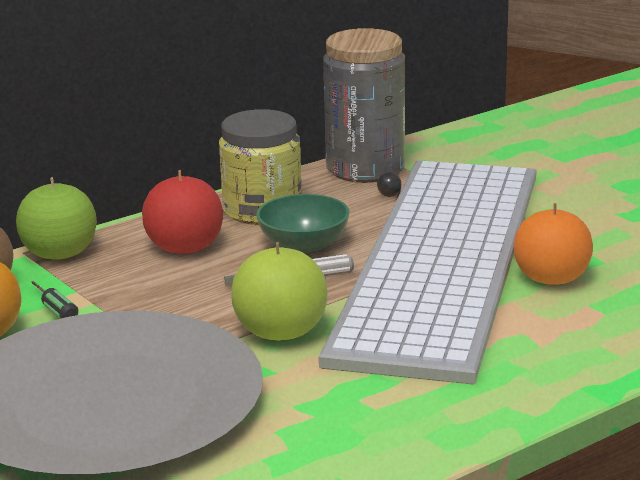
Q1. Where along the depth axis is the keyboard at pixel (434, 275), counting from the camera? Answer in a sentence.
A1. The camera sees the keyboard at pixel (434, 275) at a depth of 1.33 m.

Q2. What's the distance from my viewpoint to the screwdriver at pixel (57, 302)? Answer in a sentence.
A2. The camera sees the screwdriver at pixel (57, 302) at a depth of 1.30 m.

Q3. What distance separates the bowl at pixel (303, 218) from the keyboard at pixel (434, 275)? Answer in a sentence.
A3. Measured point to point, the bowl at pixel (303, 218) and the keyboard at pixel (434, 275) are 0.18 m apart.

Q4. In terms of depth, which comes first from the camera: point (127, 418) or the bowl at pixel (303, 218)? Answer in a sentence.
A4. In the comparison between point (127, 418) and the bowl at pixel (303, 218), the closer to the camera is point (127, 418).

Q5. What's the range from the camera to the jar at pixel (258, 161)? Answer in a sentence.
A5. The image puts the jar at pixel (258, 161) at a depth of 1.44 m.

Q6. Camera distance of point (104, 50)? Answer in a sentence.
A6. The z-distance from the camera to point (104, 50) is 1.83 m.

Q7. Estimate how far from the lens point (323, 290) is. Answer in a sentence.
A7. The depth of point (323, 290) is 1.24 m.

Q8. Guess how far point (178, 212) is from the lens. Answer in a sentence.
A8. Point (178, 212) sits 1.38 m from the camera.

